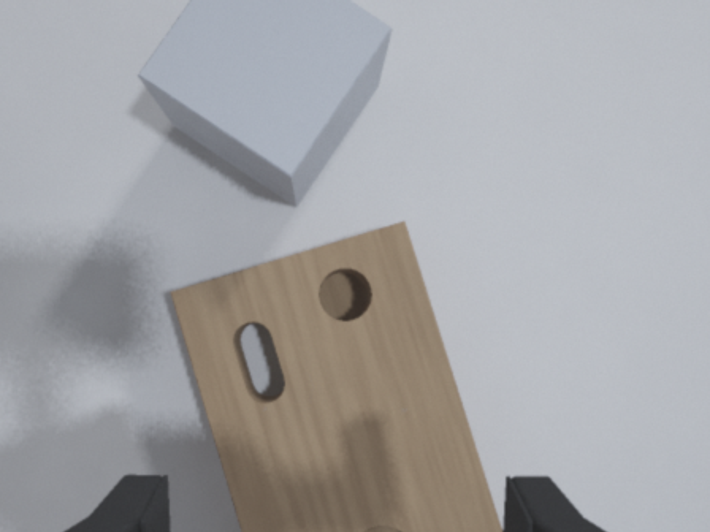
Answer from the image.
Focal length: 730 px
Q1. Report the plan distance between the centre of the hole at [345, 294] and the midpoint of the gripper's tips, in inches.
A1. 2.1 inches

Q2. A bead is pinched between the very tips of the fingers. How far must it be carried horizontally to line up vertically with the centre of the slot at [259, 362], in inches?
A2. 1.5 inches

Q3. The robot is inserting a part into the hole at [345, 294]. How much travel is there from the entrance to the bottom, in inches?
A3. 0.9 inches

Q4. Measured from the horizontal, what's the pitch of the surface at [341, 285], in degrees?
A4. 0 deg

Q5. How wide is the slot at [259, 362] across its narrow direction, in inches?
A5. 0.6 inches

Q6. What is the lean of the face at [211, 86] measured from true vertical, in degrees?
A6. 90 deg

